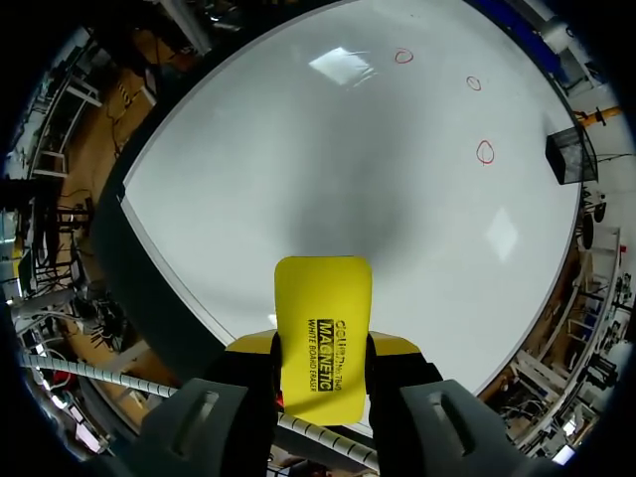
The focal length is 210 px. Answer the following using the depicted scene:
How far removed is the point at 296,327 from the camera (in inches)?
3.44

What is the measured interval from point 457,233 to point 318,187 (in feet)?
0.472

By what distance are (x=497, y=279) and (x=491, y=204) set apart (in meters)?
0.089

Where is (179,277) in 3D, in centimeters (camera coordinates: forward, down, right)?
(18.4, 3.7, -15.4)

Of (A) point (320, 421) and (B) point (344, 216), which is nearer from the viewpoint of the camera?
(A) point (320, 421)

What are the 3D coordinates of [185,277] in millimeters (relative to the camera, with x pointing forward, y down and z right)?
(184, 36, -145)

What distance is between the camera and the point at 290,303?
89 mm

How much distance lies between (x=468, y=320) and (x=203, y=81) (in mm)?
428

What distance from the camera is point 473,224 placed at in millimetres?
178

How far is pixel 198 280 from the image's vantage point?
184 millimetres

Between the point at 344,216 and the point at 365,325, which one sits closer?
the point at 365,325

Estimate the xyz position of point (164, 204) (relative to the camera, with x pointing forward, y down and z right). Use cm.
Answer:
(17.9, -4.3, -17.5)

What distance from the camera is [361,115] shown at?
173 mm

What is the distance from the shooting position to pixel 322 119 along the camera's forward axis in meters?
0.174

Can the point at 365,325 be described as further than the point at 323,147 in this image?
No

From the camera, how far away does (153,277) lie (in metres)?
0.185

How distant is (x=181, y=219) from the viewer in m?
0.180

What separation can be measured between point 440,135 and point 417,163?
4.9 cm

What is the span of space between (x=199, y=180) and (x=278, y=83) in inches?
5.16

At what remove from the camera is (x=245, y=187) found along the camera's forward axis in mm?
178

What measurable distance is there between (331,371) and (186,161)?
9.02 inches
